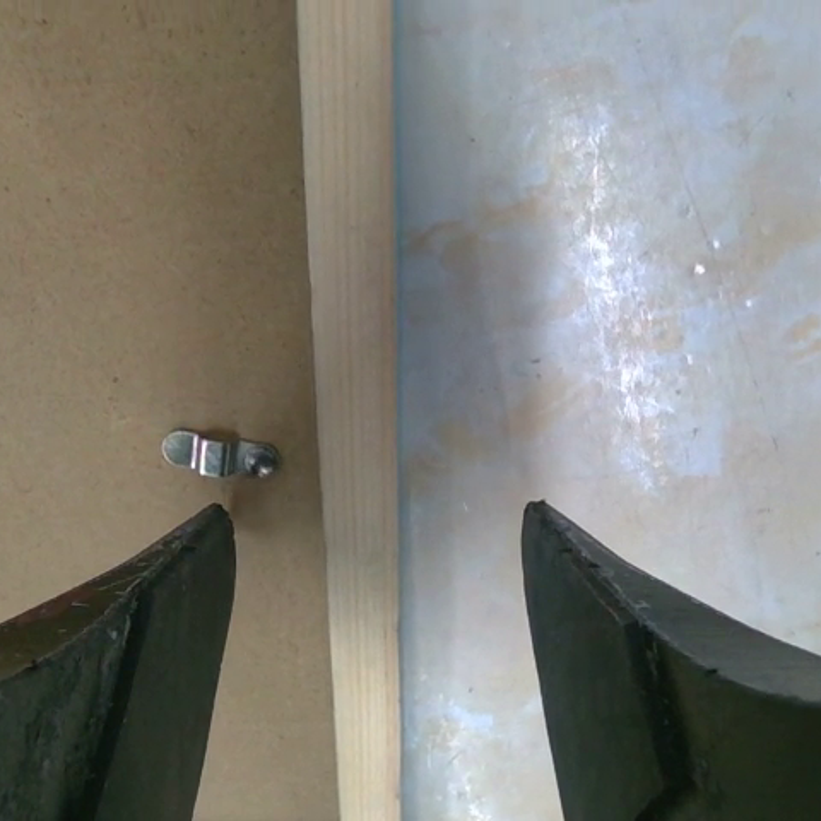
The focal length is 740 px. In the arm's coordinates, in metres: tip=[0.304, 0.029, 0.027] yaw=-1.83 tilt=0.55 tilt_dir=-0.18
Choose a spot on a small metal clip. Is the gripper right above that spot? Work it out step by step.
Small metal clip: at (218, 457)
Spot straight below the gripper: (380, 499)
Error right in the picture ≈ -0.034 m
Error up in the picture ≈ 0.008 m
Picture right, in the arm's axes = (cos(yaw), sin(yaw)) = (cos(-1.83), sin(-1.83)) = (-0.256, -0.967)
Picture up, in the arm's axes = (-sin(yaw), cos(yaw)) = (0.967, -0.256)
Move = error right × picture right + error up × picture up = -0.034 × (-0.256, -0.967) + 0.008 × (0.967, -0.256) = (0.016, 0.031) m
New position = tip + move = (0.304, 0.029) + (0.016, 0.031) = (0.320, 0.060) m
Length of the move = √(0.016² + 0.031²) = 0.035 m
Lined up (within 0.02 m)? 0.035 ≥ 0.02, so no
